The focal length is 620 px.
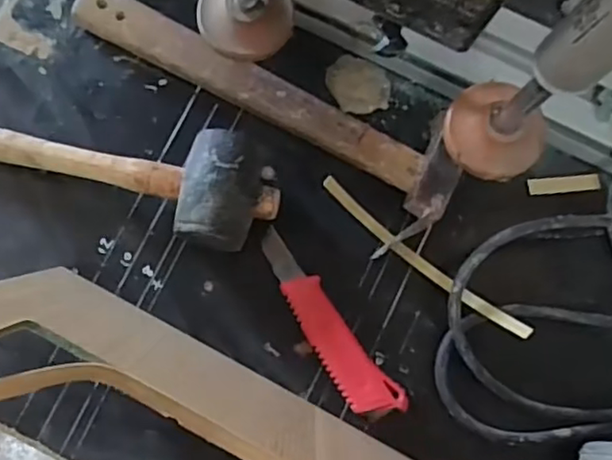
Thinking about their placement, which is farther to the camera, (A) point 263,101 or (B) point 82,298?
(A) point 263,101

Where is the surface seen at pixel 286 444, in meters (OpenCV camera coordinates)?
(-0.012, 0.129, 0.370)

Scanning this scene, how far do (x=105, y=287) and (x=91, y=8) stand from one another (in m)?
0.227

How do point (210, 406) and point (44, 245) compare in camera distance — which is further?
point (44, 245)

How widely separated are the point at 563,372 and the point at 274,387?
23.0cm

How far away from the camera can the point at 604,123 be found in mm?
514

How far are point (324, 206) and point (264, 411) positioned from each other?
180mm

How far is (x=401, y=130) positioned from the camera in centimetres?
53.7

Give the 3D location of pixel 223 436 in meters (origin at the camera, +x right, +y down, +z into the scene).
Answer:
(-0.047, 0.117, 0.345)

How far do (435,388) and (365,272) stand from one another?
10.4 centimetres

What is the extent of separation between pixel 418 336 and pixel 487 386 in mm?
63

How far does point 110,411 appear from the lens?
0.459m

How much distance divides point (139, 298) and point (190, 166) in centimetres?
11.3

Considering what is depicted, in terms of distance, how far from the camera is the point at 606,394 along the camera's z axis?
504mm

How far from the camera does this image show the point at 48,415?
449mm

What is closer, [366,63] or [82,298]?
[82,298]

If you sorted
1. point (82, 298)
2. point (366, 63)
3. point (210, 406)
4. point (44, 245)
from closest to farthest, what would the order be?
point (210, 406)
point (82, 298)
point (44, 245)
point (366, 63)

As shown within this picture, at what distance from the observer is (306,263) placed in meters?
0.500

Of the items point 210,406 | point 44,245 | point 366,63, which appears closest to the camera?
point 210,406

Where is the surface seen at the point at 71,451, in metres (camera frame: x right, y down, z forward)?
(-0.176, 0.167, 0.443)

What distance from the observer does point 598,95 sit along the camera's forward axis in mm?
523

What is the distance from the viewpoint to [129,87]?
0.516 metres

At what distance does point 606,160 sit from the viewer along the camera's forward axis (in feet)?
1.752
